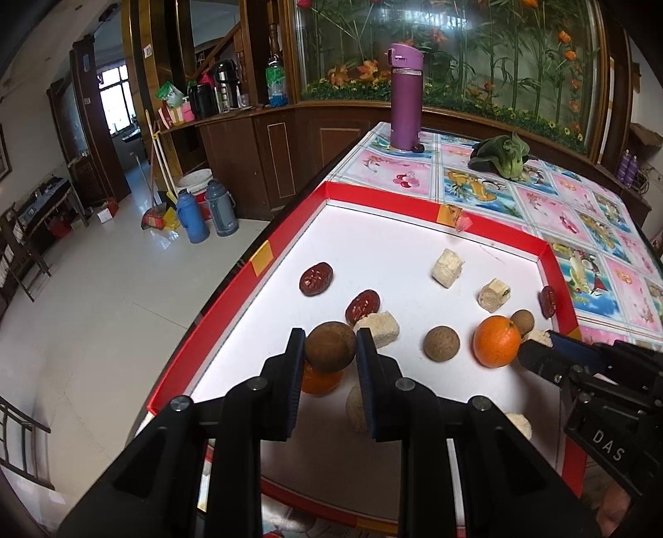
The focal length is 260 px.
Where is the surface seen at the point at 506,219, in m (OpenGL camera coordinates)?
(0.228, 0.068, -0.263)

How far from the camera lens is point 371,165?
368 millimetres

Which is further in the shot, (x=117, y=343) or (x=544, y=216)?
(x=117, y=343)

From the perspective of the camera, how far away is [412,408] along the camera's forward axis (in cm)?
6.3

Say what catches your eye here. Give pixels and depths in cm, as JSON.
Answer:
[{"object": "brown round longan", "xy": [330, 354], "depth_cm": 9.9}, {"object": "small orange", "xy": [321, 383], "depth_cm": 12.1}, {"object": "red-rimmed white tray", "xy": [373, 195], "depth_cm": 24.7}]

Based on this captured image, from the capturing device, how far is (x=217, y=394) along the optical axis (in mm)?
131

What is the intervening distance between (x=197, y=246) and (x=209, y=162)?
0.546m

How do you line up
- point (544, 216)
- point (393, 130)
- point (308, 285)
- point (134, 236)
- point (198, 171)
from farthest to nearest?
point (134, 236) → point (198, 171) → point (393, 130) → point (544, 216) → point (308, 285)

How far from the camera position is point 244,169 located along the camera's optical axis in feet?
4.388

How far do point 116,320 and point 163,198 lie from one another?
1.125 metres

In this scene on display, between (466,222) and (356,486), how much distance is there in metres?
0.224

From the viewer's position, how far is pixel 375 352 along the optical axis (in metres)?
0.094

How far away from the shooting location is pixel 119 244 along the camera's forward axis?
160.6 cm

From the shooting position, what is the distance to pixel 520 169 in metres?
0.328

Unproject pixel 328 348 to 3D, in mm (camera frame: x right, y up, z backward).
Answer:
(0, -31, -99)

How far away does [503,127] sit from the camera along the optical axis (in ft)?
2.794

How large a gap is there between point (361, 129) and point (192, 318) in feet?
4.067

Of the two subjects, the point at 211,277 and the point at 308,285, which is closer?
the point at 308,285
